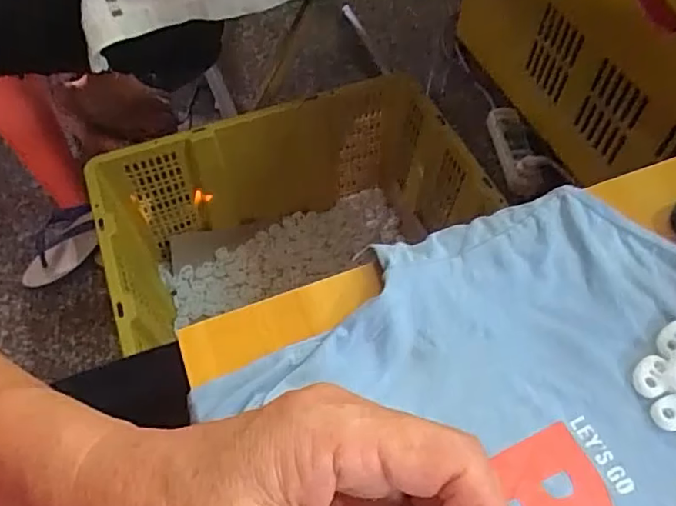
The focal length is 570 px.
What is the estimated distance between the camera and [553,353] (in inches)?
11.61

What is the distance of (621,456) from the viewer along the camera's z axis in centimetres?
26.9

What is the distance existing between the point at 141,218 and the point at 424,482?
0.741 metres

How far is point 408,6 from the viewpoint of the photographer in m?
1.322

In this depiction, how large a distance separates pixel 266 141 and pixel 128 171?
0.635ft

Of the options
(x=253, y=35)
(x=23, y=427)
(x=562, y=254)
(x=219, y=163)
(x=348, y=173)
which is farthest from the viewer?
(x=253, y=35)

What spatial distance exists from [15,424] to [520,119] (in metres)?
1.000

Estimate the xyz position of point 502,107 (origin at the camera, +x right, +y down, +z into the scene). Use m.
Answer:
(0.307, -0.274, 1.067)

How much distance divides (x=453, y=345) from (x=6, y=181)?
3.253 ft

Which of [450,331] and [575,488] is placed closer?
[575,488]

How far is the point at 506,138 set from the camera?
1065 mm

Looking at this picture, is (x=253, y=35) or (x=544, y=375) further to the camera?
(x=253, y=35)

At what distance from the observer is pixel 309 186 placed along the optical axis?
3.041 feet

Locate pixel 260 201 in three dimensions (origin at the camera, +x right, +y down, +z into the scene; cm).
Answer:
(-12.6, -8.6, 92.6)

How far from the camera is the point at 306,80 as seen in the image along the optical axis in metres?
1.128

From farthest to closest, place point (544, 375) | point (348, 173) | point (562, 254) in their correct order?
point (348, 173), point (562, 254), point (544, 375)

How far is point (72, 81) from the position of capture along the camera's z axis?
3.071 feet

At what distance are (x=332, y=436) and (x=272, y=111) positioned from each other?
658mm

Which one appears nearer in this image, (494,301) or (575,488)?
(575,488)

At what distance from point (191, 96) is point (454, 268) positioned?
90.4 cm

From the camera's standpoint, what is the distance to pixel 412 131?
854 mm

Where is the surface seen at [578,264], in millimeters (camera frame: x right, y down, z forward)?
(133, 6, 320)

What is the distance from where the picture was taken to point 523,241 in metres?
0.326
